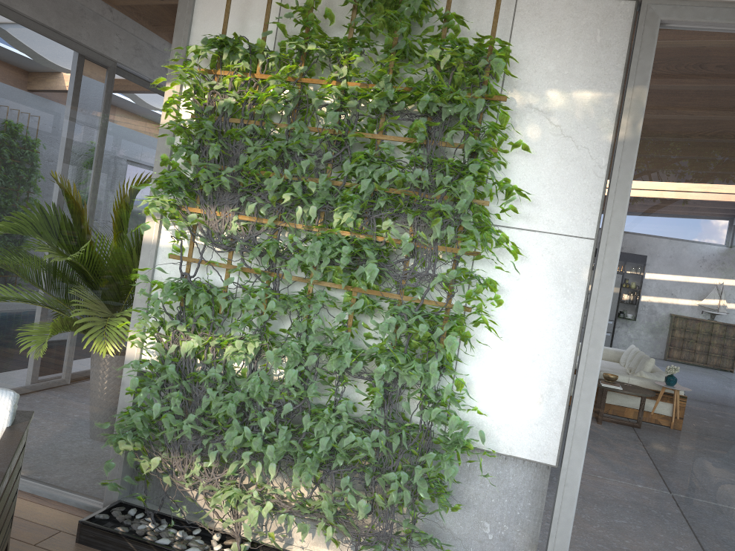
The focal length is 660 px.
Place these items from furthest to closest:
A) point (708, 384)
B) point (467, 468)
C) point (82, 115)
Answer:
point (82, 115), point (467, 468), point (708, 384)

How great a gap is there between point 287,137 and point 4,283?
5.87 ft

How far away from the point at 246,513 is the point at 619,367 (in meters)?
1.71

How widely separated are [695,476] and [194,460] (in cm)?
210

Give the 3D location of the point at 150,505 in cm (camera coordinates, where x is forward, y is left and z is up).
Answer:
(325, 107, -113)

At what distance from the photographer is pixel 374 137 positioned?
9.06ft

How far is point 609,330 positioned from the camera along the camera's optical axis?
2667 mm

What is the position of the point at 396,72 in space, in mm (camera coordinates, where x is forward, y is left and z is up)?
(2737, -121, 845)

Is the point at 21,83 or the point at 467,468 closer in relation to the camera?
the point at 467,468

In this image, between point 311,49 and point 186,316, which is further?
point 186,316

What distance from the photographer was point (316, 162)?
298 cm

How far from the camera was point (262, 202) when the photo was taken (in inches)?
114

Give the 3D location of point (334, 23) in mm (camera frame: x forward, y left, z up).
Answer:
(2962, 147, 1137)

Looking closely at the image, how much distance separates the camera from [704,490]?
8.44ft

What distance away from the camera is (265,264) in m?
2.83

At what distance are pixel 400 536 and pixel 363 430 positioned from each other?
0.45 m

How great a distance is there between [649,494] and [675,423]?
0.30m

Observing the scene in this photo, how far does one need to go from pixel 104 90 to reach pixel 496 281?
7.14 feet

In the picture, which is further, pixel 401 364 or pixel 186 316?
pixel 186 316

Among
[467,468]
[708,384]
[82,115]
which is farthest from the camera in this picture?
[82,115]

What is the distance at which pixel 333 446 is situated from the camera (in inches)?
110

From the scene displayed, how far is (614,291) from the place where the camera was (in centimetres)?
266

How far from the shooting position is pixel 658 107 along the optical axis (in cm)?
262
